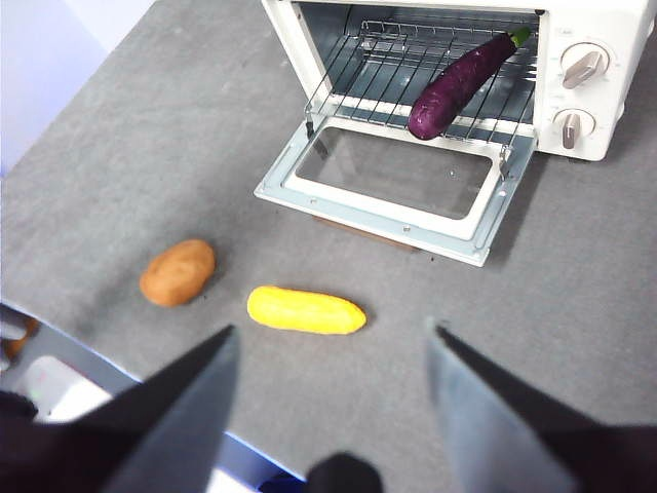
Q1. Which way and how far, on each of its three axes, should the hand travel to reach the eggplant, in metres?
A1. 0.106 to the right / 0.043 up / 0.370 forward

